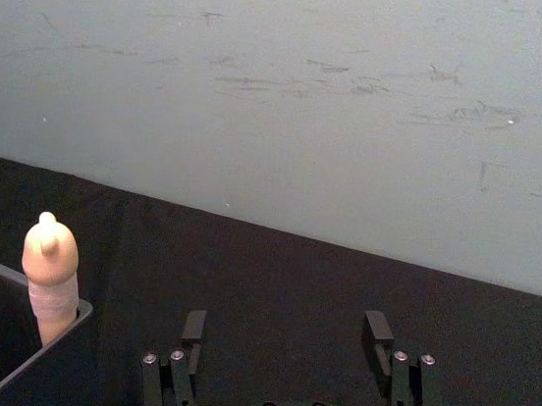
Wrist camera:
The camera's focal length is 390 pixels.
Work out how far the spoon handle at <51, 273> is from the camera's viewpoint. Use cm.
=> approx. 12.6cm
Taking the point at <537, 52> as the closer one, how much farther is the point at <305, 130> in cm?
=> approx. 10.1cm
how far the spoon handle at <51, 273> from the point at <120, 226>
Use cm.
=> approx. 31.7cm
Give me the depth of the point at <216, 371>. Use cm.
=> approx. 27.8cm
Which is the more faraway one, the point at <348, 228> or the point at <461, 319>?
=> the point at <348, 228>
